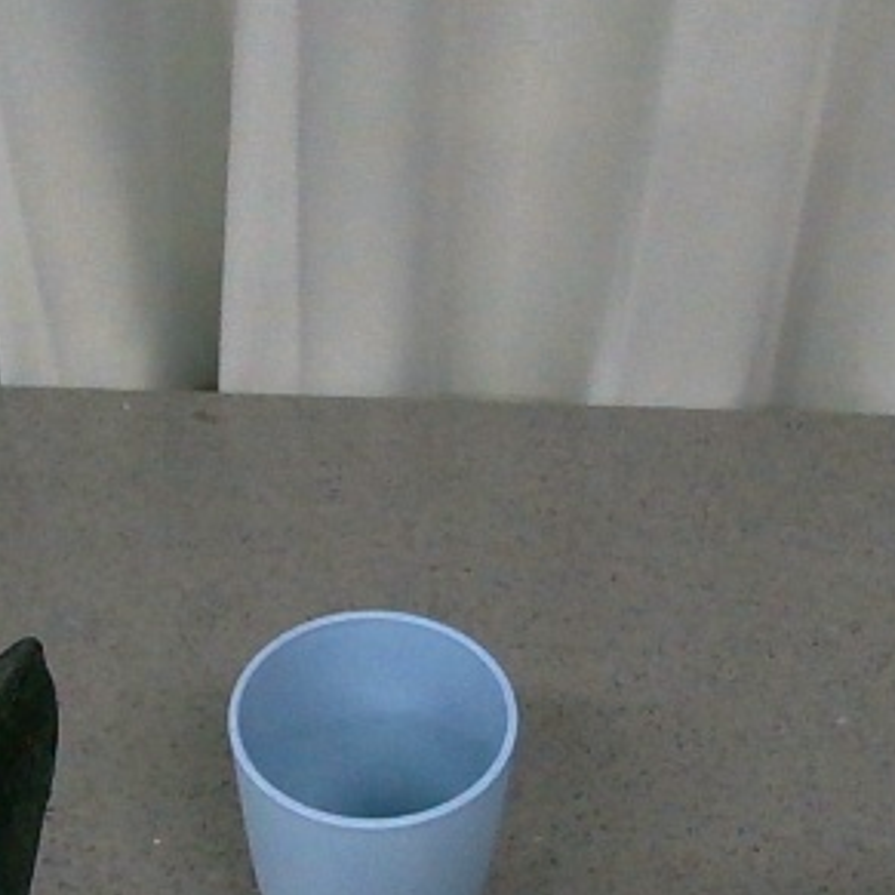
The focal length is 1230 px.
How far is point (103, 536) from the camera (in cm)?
56.1
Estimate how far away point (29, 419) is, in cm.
64.5
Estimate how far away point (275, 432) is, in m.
0.641
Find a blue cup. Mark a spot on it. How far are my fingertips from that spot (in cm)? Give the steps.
Where the fingertips would meet: at (546, 685), depth ≈ 10.2 cm
Blue cup: at (373, 724), depth ≈ 38.1 cm
Ahead = object depth - fingertip depth = 38.1 - 10.2 = 27.9 cm
Right of the fingertips ≈ -2.9 cm
Down from the fingertips ≈ 7.1 cm
Straight-line distance = √(ahead² + right² + down²) = √(27.9² + (-2.9)² + 7.1²) = 28.9 cm
